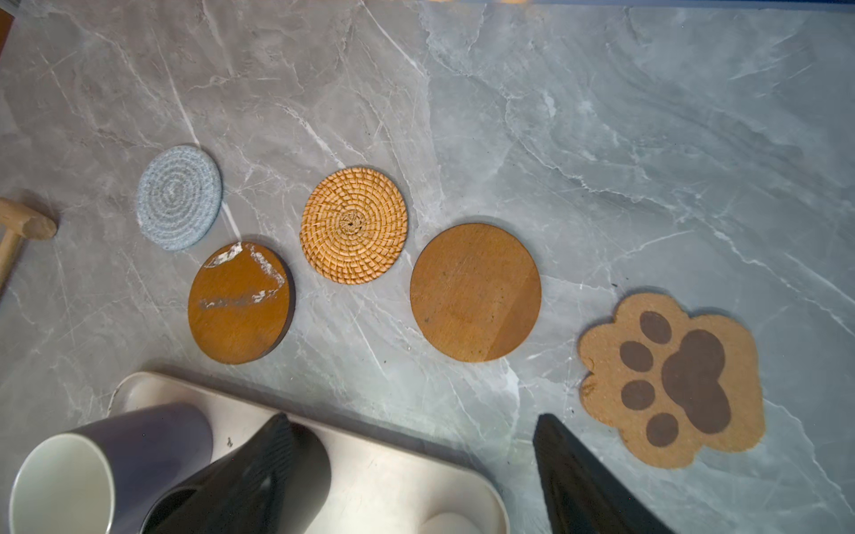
**Would turning the camera right swing it away from or toward the paw coaster at [672, 382]?
(a) away from
(b) toward**
b

**Hit the paw coaster at [672, 382] sideways toward the nearest side edge of the frame. Which way is that, left or right?
(a) right
(b) left**
a

